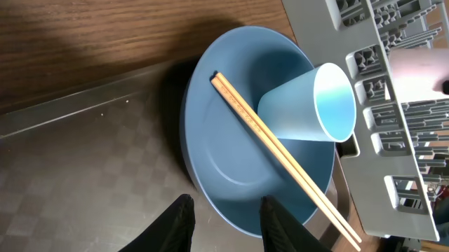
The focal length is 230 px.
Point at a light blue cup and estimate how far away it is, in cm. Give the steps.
Pixel: (306, 109)
Endpoints: (294, 78), (324, 140)
Size in the image = √((324 − 294)² + (140 − 78)²) = 69 px
Actual size ≈ 6.6 cm
Distance from the camera = focal length × actual size ÷ size in the image = 230 × 6.6 ÷ 69 = 22.0 cm
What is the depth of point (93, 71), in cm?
17.7
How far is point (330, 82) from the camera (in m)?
0.240
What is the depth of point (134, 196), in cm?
18.3
